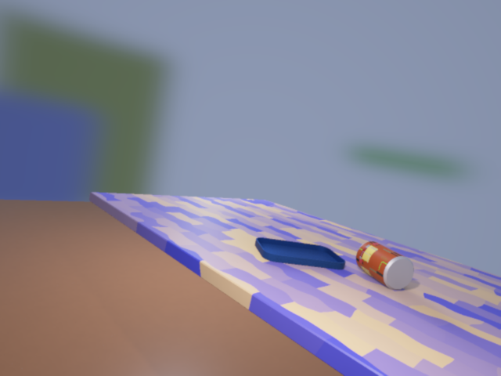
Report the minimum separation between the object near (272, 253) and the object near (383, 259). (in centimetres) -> 2.4 centimetres
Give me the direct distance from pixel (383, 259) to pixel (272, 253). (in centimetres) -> 24.4 centimetres
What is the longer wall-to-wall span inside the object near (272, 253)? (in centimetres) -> 19.8 centimetres
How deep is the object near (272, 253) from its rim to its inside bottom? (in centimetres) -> 1.4 centimetres
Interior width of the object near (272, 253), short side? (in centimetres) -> 12.7 centimetres
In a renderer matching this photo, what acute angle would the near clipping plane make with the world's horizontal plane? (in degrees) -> 84°
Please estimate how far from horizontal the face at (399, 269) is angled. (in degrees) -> 90°
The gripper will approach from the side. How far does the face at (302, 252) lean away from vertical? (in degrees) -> 90°
